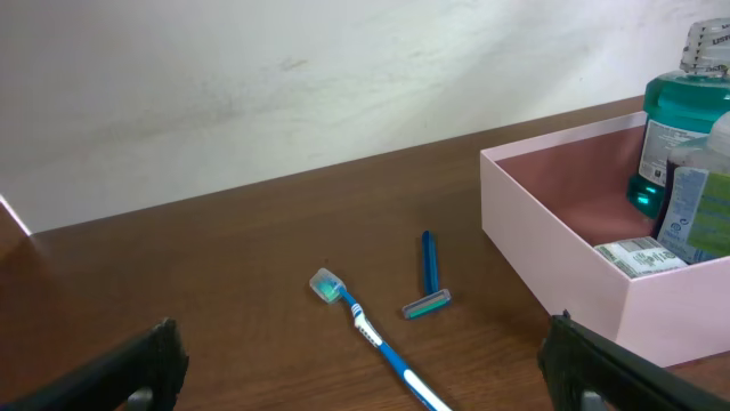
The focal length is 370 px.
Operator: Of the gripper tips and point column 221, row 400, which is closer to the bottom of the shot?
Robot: Point column 221, row 400.
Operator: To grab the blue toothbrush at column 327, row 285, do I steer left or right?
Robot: left
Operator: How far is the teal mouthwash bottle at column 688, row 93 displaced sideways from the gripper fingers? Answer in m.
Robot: right by 0.260
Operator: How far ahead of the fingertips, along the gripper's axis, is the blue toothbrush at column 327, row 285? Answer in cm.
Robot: 21.5
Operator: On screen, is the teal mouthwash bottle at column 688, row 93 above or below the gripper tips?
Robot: Above.
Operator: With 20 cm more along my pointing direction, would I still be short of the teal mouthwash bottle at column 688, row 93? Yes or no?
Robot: Yes.
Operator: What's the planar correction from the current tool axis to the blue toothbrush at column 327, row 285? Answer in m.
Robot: left by 0.036 / down by 0.153
